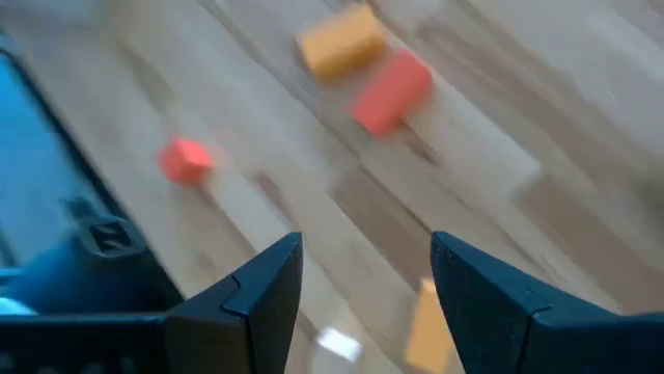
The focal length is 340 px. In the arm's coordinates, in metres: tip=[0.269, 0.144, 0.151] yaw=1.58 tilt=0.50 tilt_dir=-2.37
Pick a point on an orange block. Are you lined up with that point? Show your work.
Orange block: pixel (399, 86)
Going straight down, the gripper lands at: (425, 209)
Offset right in the image ≈ -0.015 m
Offset up in the image ≈ 0.089 m
Image right, in the arm's axes = (cos(yaw), sin(yaw)) = (cos(1.58), sin(1.58)) = (-0.009, 1.000)
Image up, in the arm's axes = (-sin(yaw), cos(yaw)) = (-1.000, -0.009)
Move = offset right × image right + offset up × image up = -0.015 × (-0.009, 1.000) + 0.089 × (-1.000, -0.009) = (-0.089, -0.016) m
Goal = tip + move = (0.269, 0.144) + (-0.089, -0.016) = (0.180, 0.128) m
Distance to move = √((-0.089)² + (-0.016)²) = 0.090 m
Lined up (within 0.02 m)? 0.090 ≥ 0.02, so no
